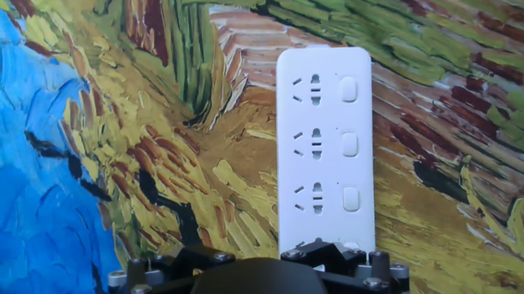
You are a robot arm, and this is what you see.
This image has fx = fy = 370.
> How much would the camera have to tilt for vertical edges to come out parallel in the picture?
roughly 89 degrees
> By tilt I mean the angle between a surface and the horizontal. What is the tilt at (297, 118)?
roughly 2 degrees
